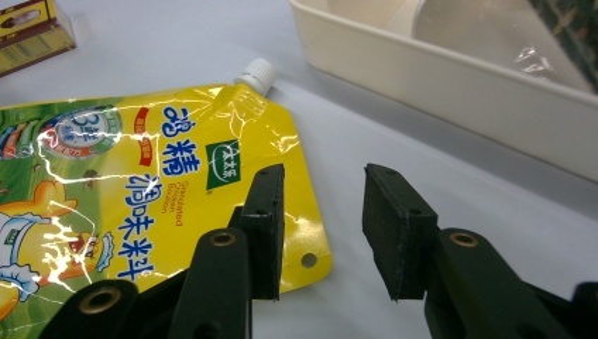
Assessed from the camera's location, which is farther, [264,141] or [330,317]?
[264,141]

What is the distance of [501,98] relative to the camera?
0.14 metres

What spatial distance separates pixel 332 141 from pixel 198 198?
0.268 ft

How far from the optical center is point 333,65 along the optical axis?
197mm

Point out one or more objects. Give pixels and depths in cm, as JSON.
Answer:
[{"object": "yellow pouch", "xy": [106, 185], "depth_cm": 16.6}]

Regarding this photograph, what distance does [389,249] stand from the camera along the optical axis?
3.15 inches

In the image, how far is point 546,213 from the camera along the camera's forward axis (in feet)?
0.47

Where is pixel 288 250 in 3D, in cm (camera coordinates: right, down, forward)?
(-0.4, 3.7, 13.9)

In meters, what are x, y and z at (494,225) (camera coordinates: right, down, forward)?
(0.093, 0.027, 0.144)

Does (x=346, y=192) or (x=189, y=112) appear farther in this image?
(x=189, y=112)

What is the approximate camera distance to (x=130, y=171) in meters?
0.17

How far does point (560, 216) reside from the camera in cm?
14.3

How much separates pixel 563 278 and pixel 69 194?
0.776 ft

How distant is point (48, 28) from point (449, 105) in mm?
311

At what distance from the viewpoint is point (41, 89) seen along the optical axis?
0.24m

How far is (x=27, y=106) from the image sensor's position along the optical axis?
19.7 cm

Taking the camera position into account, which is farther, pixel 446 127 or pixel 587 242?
pixel 446 127

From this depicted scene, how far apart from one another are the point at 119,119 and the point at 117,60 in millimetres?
99
